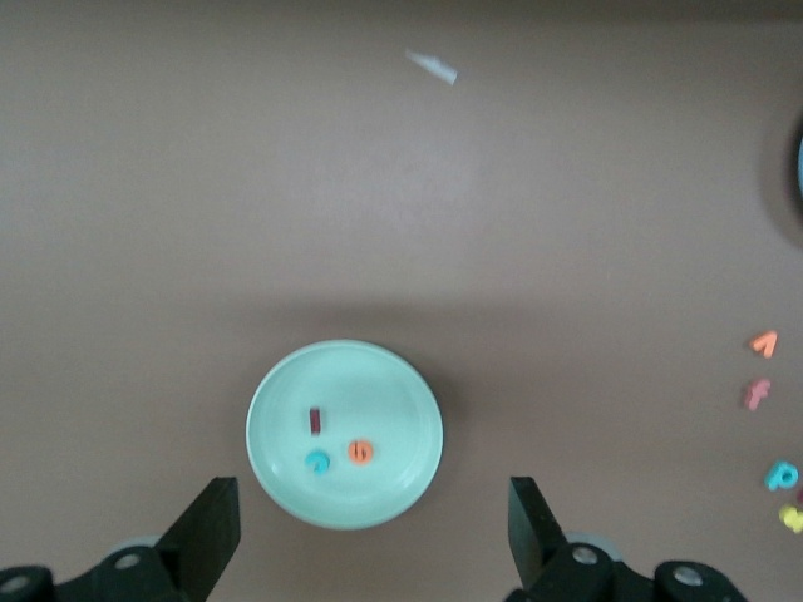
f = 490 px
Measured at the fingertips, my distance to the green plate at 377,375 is 33.5 centimeters.
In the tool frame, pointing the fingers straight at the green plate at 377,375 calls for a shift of 1.9 centimeters left and 3.8 centimeters down.
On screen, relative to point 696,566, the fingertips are higher.
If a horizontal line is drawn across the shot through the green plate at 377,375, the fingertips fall below it.
